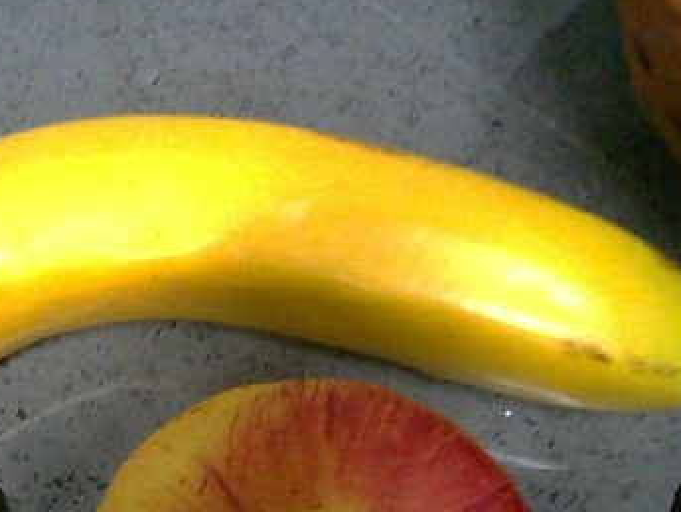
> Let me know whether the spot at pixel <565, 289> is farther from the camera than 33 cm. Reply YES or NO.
NO
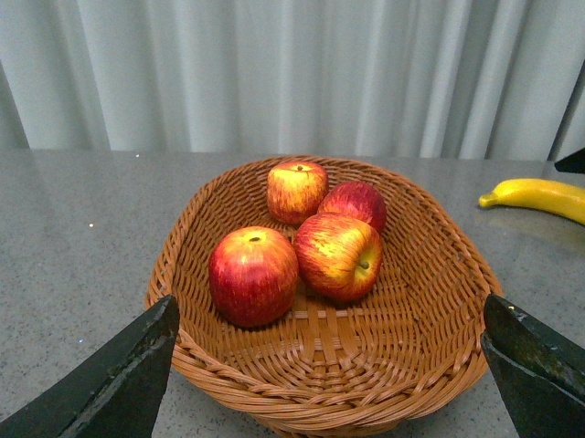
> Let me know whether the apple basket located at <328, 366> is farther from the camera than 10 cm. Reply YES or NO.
YES
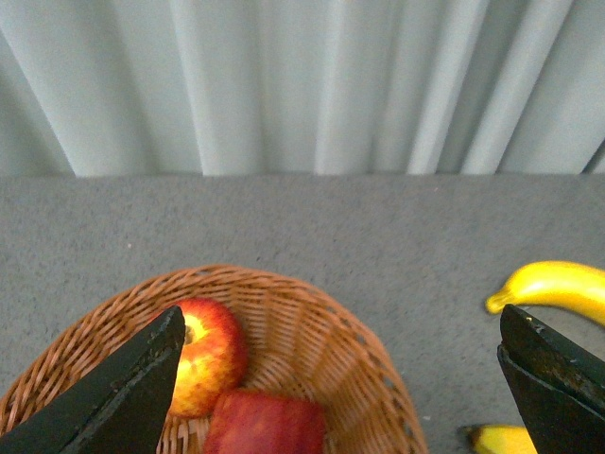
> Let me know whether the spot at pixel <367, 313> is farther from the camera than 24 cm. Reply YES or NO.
YES
